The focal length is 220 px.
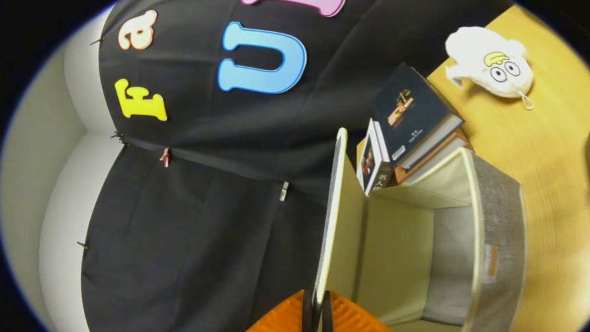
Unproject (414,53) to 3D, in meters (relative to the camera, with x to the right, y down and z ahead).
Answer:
(0.347, -0.428, 0.525)

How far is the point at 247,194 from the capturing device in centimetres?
109.5

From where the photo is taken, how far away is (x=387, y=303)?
23.0cm

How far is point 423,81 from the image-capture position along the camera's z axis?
350mm

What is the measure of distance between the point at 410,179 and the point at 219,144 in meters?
0.93

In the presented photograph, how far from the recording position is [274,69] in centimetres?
69.9

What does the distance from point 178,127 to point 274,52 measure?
0.67 metres

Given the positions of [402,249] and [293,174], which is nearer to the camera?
[402,249]

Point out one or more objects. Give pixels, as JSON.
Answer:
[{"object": "white plush toy", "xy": [489, 64]}, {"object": "grey fabric storage box", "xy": [503, 241]}, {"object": "wooden table", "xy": [553, 154]}]

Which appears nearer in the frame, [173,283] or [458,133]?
[458,133]

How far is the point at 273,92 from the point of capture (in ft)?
2.58

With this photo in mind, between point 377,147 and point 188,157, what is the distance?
3.424ft

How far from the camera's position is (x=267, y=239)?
96.7 centimetres

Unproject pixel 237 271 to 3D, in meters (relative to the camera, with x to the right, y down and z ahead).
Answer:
(-0.274, 0.521, 0.847)

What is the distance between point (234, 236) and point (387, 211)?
83.9 centimetres

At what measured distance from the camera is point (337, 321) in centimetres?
8.1

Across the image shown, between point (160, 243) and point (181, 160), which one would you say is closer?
point (160, 243)

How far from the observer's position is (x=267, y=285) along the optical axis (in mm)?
825
